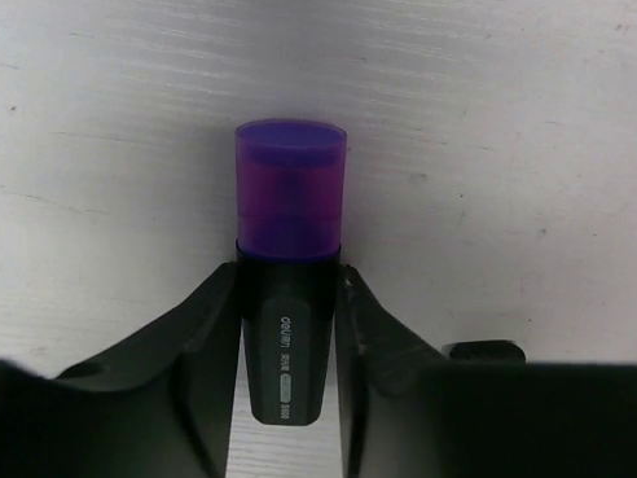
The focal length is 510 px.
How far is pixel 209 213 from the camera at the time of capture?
0.460 feet

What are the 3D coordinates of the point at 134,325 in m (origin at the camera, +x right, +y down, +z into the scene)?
(-0.059, 0.028, 0.163)

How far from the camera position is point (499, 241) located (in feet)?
0.48

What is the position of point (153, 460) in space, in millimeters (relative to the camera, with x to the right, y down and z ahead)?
(-19, 26, 59)

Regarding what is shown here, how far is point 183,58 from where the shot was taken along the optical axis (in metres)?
0.12

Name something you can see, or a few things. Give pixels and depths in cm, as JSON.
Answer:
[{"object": "purple cap", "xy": [286, 250], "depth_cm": 12.6}]

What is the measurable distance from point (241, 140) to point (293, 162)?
0.01 meters

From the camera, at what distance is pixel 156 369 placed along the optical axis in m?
0.07

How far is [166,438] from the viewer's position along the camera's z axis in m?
0.06

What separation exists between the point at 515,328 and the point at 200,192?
0.11 m

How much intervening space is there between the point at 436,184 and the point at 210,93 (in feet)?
0.21

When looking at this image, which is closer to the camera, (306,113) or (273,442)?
(306,113)

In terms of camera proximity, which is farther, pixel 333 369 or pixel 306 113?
pixel 333 369

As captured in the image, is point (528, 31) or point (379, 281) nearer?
point (528, 31)

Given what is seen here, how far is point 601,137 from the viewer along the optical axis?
13.0 centimetres

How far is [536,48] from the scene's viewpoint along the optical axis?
117 mm

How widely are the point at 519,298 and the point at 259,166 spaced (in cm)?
9.4

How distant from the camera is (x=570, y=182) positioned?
137mm
